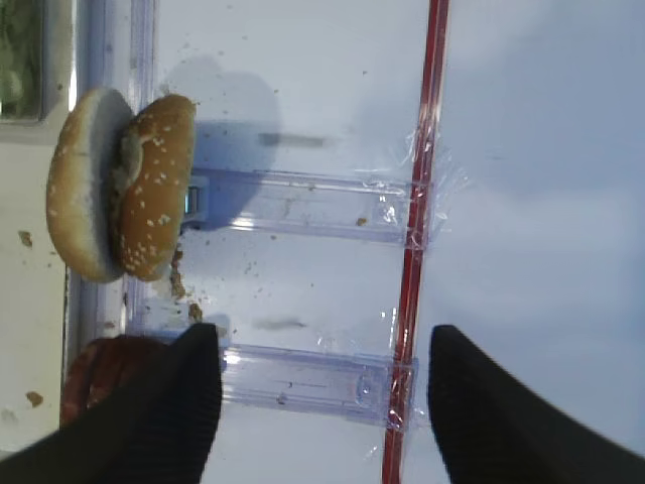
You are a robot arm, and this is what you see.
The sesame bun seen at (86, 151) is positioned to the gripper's left.
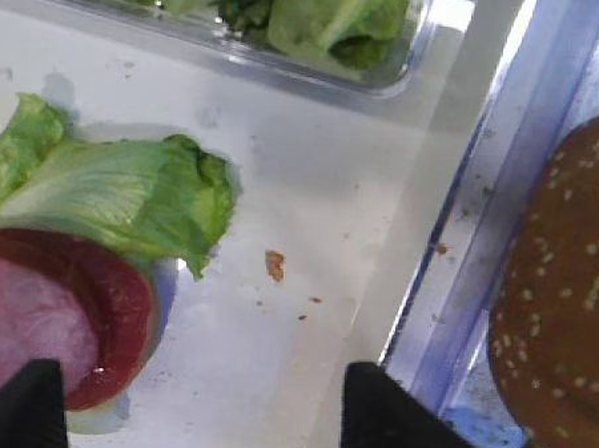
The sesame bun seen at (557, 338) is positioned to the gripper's right.
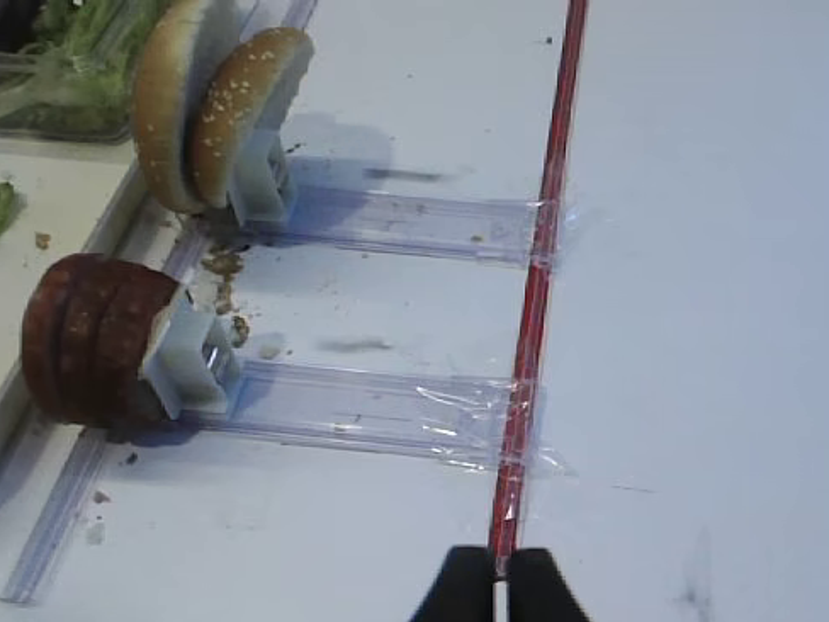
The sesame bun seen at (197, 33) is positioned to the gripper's left.
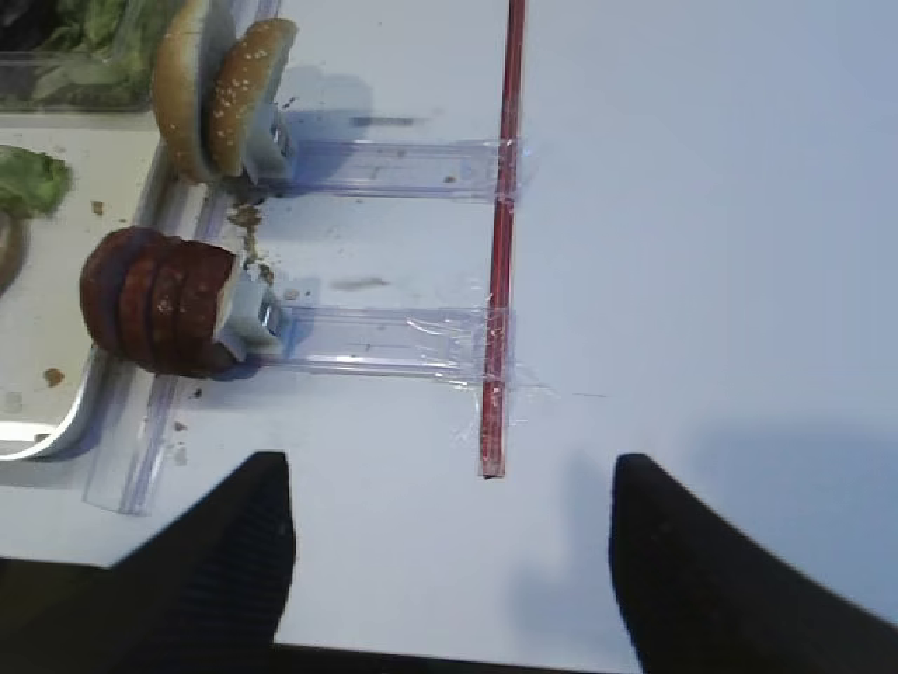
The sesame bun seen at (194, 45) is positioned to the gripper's left.
